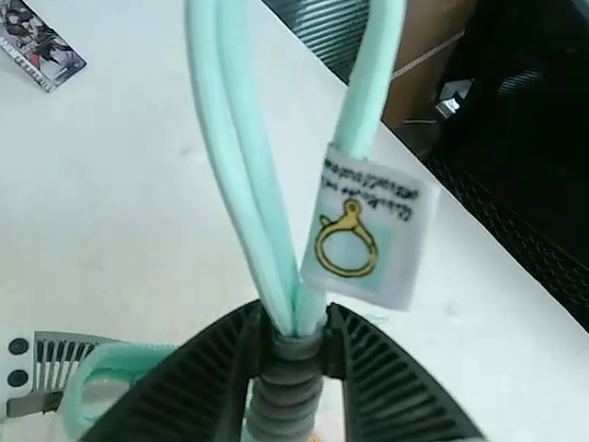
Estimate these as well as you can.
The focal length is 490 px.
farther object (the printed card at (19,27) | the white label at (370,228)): printed card
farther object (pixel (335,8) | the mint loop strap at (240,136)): pixel (335,8)
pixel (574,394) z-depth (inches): 17.2
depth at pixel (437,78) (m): 1.670
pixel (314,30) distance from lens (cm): 118.8
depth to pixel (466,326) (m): 0.449
